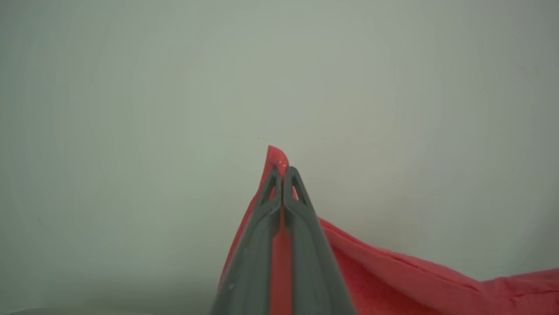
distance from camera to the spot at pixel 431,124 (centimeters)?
~35.2 cm
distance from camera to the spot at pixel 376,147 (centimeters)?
~36.1 cm
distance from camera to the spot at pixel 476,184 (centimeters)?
~39.7 cm
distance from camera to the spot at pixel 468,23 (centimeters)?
~30.6 cm
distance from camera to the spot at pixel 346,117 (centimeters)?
~34.2 cm
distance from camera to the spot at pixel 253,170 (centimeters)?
~36.4 cm
